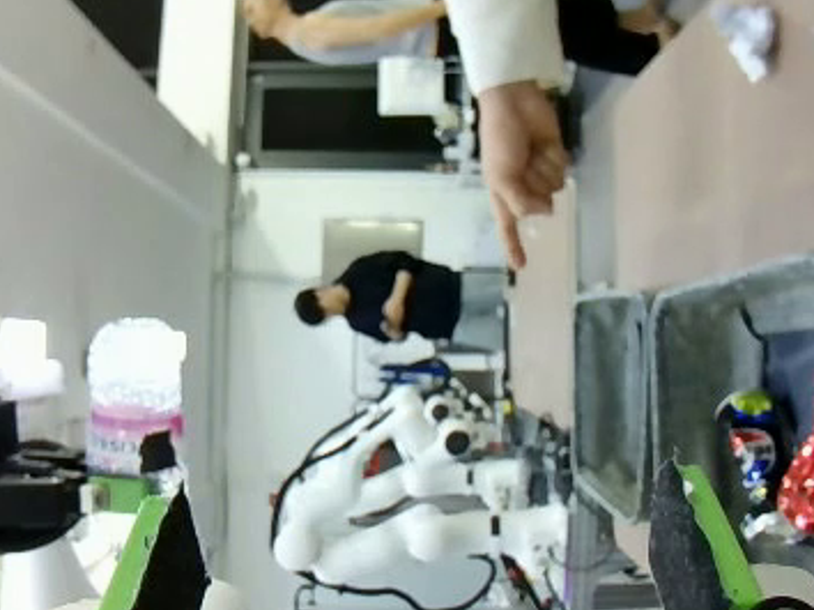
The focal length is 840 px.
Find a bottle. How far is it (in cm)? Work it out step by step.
Position in the image: (136, 355)
Edges: (133, 474), (137, 317)
Size in the image = sqrt((137 - 133)**2 + (474 - 317)**2) = 157 px
Real size ~ 9.5 cm
Depth = focal length * real size / size in the image = 840 * 9.5 / 157 = 50.8 cm
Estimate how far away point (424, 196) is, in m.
5.961
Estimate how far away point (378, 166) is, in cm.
601.4
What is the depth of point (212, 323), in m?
5.817
